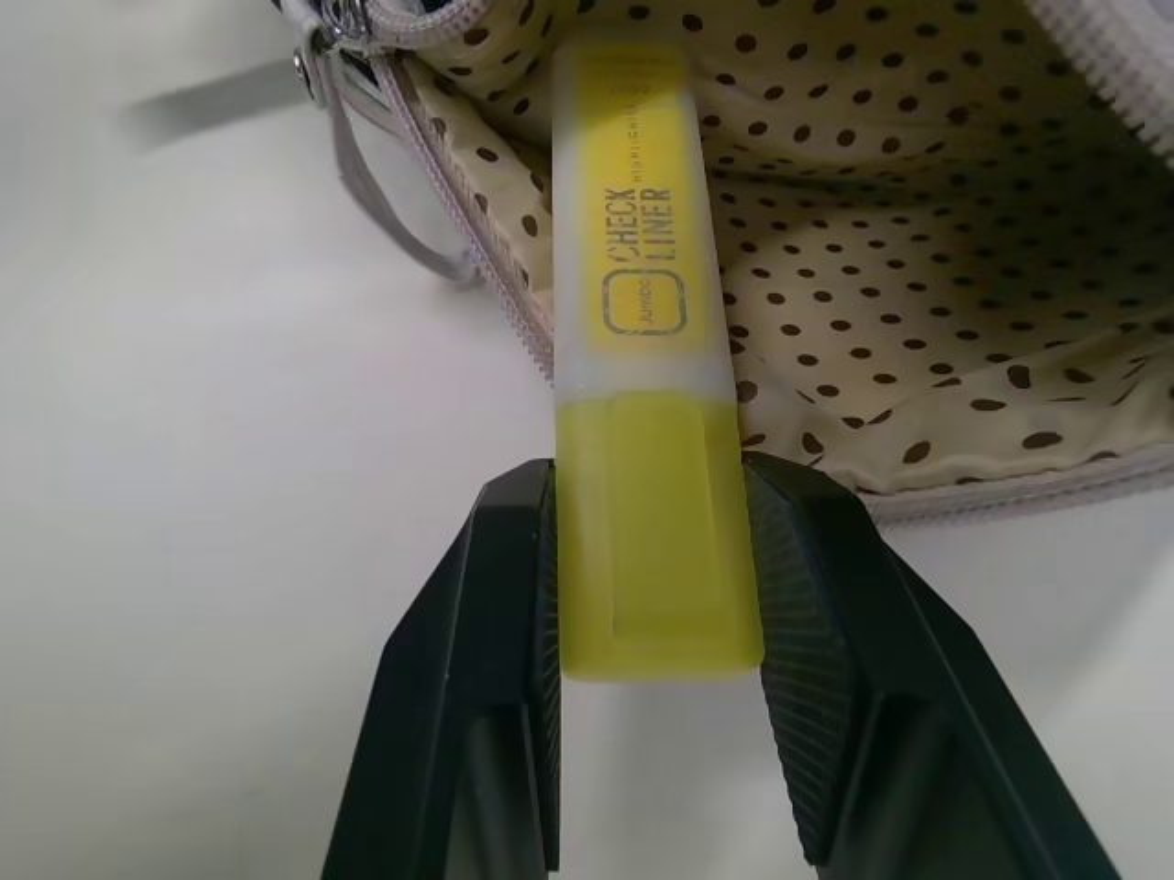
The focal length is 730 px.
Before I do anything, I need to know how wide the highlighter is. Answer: Approx. 2.4 cm
